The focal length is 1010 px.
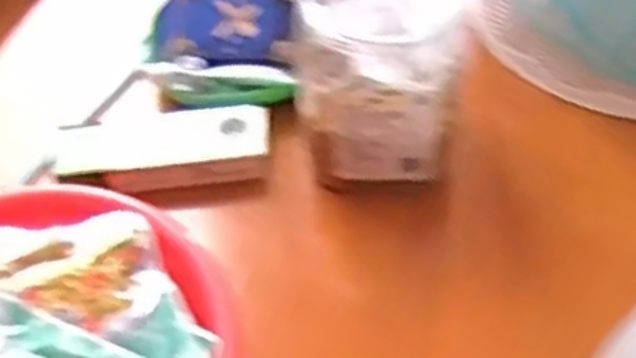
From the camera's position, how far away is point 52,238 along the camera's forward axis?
554mm

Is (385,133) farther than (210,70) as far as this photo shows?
No

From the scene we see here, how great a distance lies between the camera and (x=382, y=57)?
61.7 centimetres

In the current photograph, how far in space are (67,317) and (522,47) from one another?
14.97 inches

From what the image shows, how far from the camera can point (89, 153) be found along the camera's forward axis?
2.264 feet

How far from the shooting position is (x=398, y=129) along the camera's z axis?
63.4cm

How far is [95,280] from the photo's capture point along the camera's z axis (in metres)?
0.537

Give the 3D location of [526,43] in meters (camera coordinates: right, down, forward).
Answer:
(0.147, -0.096, 0.727)

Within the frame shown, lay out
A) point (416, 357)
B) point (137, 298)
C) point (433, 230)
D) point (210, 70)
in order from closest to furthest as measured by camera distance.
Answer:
point (137, 298) < point (416, 357) < point (433, 230) < point (210, 70)

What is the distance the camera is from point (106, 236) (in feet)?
1.824

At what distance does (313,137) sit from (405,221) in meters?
0.081

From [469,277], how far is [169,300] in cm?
20.4

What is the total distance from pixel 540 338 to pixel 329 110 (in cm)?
18.9

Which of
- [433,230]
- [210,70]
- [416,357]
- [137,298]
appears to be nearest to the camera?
[137,298]

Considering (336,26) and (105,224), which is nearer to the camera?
(105,224)

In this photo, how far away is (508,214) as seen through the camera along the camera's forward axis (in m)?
0.674

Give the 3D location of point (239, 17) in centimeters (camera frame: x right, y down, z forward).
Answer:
(-5.8, -12.0, 74.9)

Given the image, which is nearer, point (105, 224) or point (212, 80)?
point (105, 224)

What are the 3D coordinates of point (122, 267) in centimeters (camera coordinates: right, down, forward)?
(-10.6, 4.8, 54.4)

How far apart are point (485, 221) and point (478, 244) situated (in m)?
0.019

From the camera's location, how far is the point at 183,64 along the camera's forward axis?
2.418 feet

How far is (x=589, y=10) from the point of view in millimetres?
679

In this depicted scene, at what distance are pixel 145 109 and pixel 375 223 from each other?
19.8 cm
